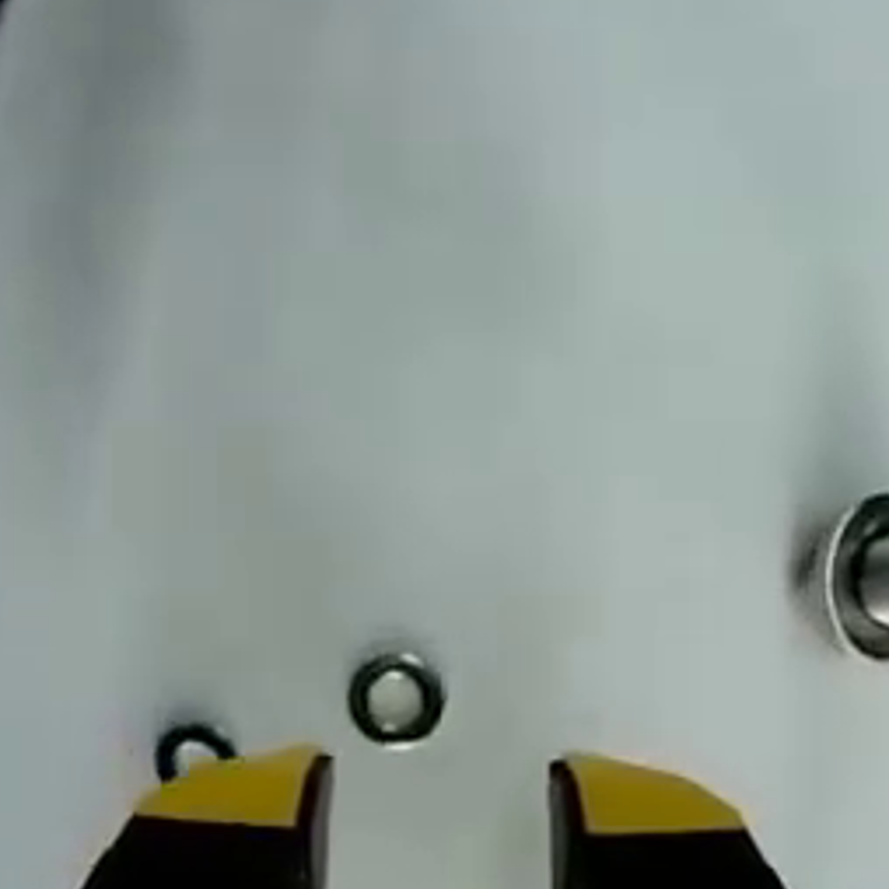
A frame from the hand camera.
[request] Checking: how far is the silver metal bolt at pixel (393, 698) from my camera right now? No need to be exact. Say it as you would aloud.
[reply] One hundred forty-two millimetres
